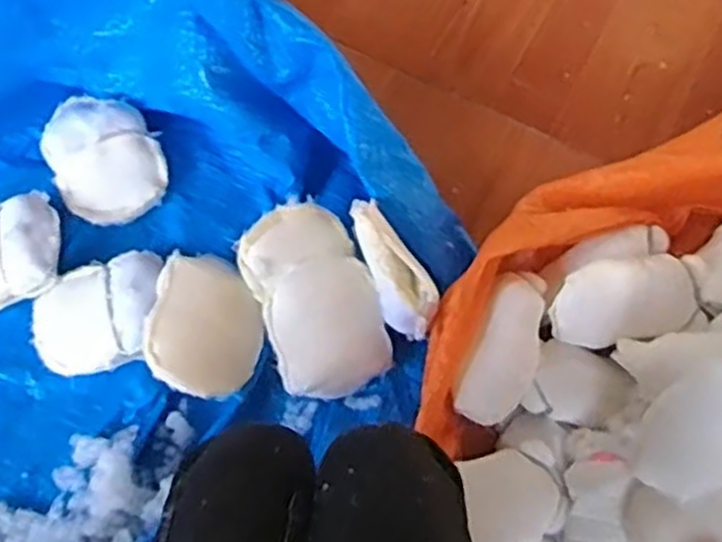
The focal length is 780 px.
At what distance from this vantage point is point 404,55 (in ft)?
4.074

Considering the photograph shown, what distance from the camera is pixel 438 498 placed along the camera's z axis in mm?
582

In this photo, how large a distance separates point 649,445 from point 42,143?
2.926 ft

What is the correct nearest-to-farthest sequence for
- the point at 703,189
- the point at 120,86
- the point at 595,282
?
the point at 595,282 → the point at 703,189 → the point at 120,86

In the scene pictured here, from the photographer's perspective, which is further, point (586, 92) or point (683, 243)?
point (586, 92)

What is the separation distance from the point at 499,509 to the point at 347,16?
2.675ft

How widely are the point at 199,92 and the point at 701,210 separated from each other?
69.8 centimetres

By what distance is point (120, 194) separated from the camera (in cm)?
110.3

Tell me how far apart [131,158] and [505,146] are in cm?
53.8

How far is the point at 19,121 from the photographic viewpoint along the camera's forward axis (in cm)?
120.2

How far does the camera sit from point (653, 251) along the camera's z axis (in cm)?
95.7

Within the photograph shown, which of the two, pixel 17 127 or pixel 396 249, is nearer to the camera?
pixel 396 249

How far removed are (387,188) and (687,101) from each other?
51.7 centimetres

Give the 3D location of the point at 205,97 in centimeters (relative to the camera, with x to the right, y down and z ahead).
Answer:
(-20.9, -23.4, 105.8)

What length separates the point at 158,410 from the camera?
38.71 inches

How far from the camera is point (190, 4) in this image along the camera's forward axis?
1026 mm

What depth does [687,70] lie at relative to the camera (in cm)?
118.9

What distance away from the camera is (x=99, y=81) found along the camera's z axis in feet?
3.827

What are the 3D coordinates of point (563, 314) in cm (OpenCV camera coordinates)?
(24.2, 5.1, 91.8)

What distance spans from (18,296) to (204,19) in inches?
17.31

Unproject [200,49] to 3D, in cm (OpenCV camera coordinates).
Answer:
(-21.5, -29.5, 104.6)

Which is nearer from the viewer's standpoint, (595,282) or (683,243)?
(595,282)

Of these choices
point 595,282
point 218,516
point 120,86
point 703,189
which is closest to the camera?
point 218,516
